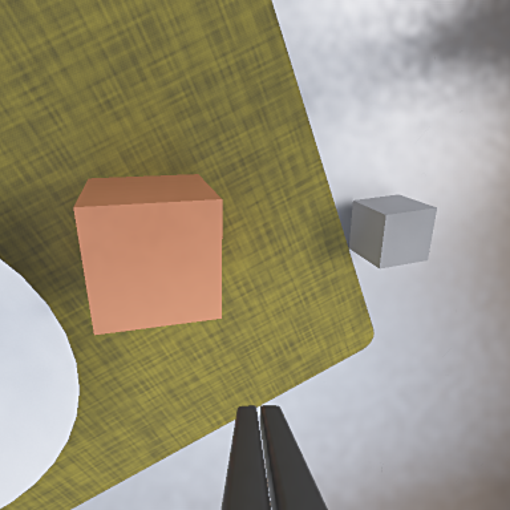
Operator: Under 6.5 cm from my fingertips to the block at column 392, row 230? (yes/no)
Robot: No
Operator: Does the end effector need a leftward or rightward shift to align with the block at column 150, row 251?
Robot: left
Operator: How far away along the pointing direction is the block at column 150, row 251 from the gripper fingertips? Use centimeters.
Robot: 4.5
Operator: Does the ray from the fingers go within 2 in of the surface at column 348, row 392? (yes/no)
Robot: No
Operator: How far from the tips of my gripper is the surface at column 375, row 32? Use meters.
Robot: 0.165
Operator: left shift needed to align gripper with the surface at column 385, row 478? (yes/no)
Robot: No
